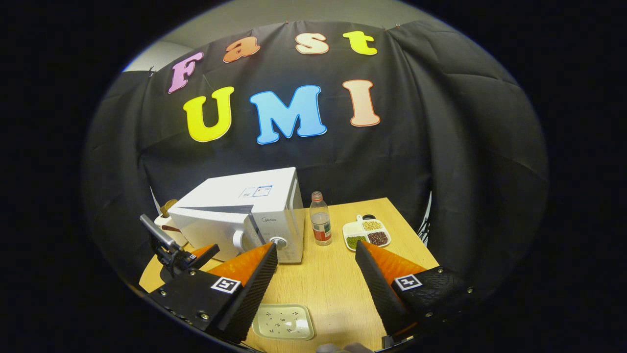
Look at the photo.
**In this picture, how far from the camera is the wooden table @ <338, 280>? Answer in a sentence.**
The wooden table @ <338, 280> is at a depth of 14 inches.

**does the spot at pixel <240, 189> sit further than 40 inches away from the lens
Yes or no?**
no

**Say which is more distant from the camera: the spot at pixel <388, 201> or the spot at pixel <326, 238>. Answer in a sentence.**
Out of the spot at pixel <388, 201> and the spot at pixel <326, 238>, the one further from the camera is the spot at pixel <388, 201>.

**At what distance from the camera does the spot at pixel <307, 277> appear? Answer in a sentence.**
In camera coordinates, the spot at pixel <307, 277> has a depth of 14 inches.

